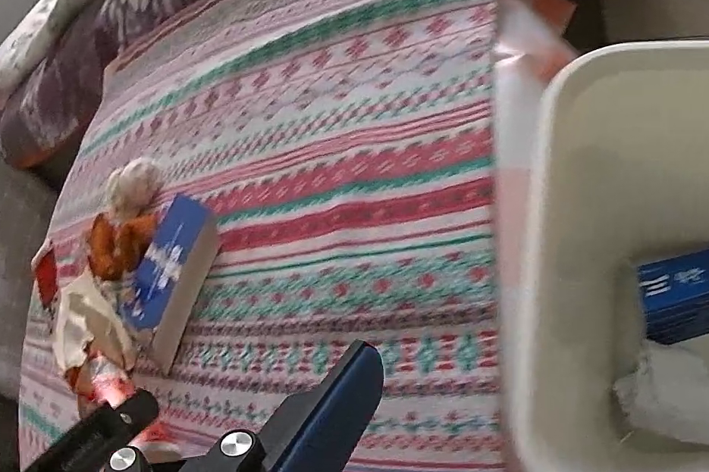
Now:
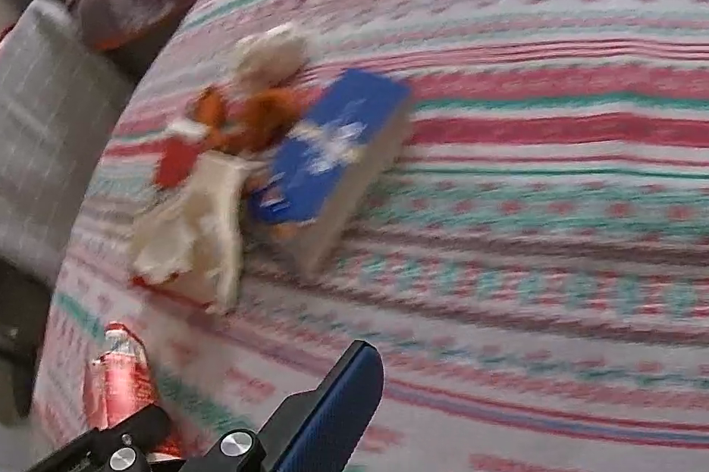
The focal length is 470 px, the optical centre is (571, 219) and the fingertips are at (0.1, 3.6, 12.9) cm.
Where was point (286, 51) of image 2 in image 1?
[140, 183]
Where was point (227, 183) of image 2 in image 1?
[109, 302]
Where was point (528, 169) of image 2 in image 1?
[290, 263]
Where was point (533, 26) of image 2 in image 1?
[299, 132]
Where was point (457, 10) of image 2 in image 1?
[252, 124]
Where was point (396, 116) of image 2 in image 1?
[204, 234]
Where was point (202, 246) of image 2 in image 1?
[103, 351]
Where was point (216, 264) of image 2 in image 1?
[114, 364]
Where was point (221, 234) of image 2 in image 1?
[115, 340]
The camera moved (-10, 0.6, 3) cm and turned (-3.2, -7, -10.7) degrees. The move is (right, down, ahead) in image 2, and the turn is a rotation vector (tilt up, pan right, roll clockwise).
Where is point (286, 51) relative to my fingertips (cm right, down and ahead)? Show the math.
In image 1: (140, 183)
Lens distortion: too large to triangulate
Depth ~ 24.1 cm
Right of the camera ~ -17.9 cm
Down from the camera ~ -10.6 cm
Offset = (right, down, depth) - fingertips = (-17.9, -10.6, 24.1) - (0.1, 3.6, 12.9) = (-18.0, -14.2, 11.2) cm
Between the fingers? no
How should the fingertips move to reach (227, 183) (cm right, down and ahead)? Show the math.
In image 1: (109, 302)
Lens distortion: too large to triangulate
Depth ~ 18.6 cm
Right of the camera ~ -17.1 cm
Down from the camera ~ -1.8 cm
Offset = (right, down, depth) - fingertips = (-17.1, -1.8, 18.6) - (0.1, 3.6, 12.9) = (-17.2, -5.4, 5.7) cm
Between the fingers? no
